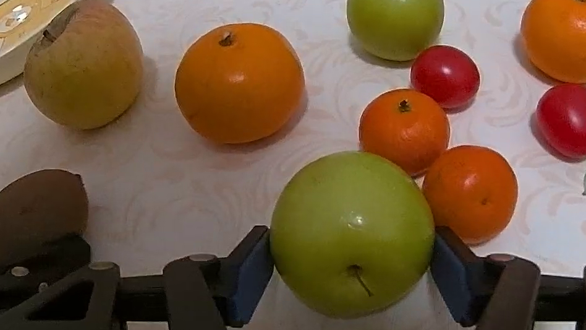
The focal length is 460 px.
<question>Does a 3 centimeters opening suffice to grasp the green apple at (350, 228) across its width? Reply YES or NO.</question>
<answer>NO</answer>
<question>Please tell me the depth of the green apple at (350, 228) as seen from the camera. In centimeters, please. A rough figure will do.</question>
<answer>12 centimeters</answer>
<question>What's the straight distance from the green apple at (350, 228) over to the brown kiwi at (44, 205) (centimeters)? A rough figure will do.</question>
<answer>13 centimeters</answer>
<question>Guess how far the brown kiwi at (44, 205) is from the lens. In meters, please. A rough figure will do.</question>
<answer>0.16 meters</answer>
